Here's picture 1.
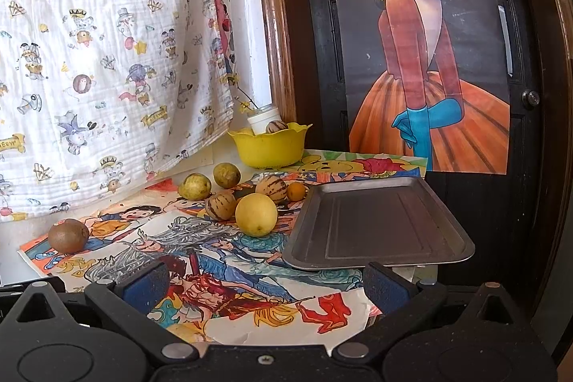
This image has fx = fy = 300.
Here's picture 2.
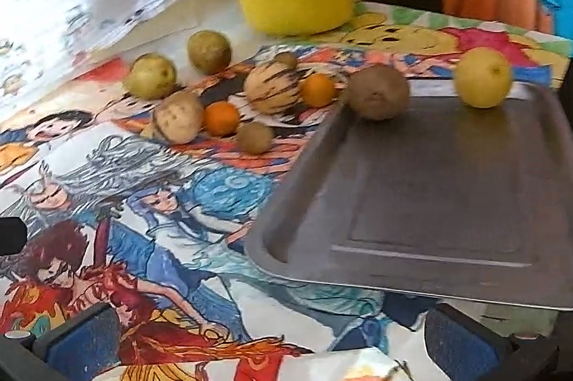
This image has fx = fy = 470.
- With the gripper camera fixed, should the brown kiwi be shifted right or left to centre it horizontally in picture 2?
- left
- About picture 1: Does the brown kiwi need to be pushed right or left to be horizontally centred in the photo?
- right
